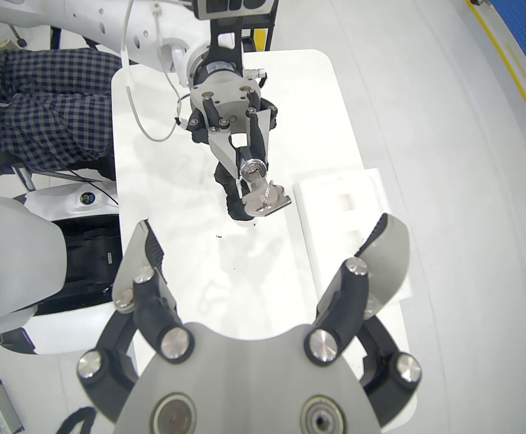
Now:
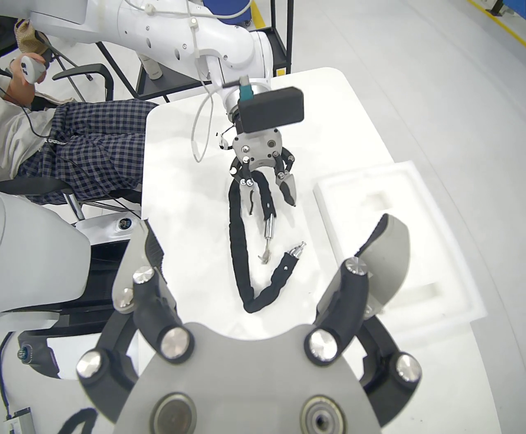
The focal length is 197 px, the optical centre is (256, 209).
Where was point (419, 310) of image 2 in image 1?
hidden
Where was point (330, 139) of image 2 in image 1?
[311, 135]
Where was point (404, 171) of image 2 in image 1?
[370, 176]
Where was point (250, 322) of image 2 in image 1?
[235, 301]
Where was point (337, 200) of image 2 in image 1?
[313, 199]
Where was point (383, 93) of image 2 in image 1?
[358, 69]
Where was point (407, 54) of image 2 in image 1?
[386, 30]
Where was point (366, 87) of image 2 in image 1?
[343, 59]
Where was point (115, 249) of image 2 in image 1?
[78, 225]
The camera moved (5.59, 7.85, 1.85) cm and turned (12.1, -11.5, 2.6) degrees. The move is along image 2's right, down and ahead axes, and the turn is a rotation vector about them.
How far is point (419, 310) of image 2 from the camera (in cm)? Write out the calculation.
In image 1: hidden, so can't triangulate
Depth by eye ≈ 30.5 cm
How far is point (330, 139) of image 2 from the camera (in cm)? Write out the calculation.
In image 1: (311, 135)
Lens distortion: small
Without the rotation = (311, 135) rotated by (-12.1, 11.5, -2.6) degrees = (350, 173)
Parallax in y = 173 - 139 = 34 px
Pixels from centre = 173 - 209 = -36 px
Depth = (focal length × move down - pixels from centre × move ahead) / parallax = (197 × 7.85 - (-36) × 1.85) / 34 = (1546.45 - (-66.6)) / 34 = 1613.05 / 34 = 47.4 cm
